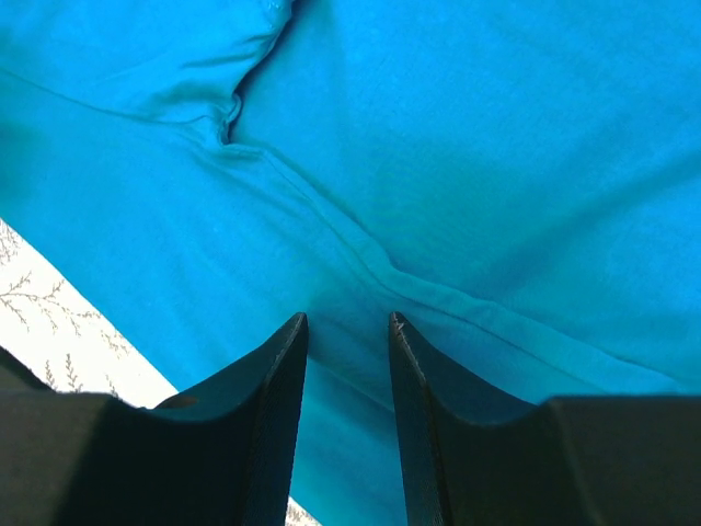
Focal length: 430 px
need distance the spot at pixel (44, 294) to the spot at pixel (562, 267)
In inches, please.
9.9
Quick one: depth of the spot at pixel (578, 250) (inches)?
4.8
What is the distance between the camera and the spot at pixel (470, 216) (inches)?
5.2
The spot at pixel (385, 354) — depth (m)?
0.154
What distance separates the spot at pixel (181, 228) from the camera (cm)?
18.3
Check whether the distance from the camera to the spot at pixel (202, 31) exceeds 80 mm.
yep
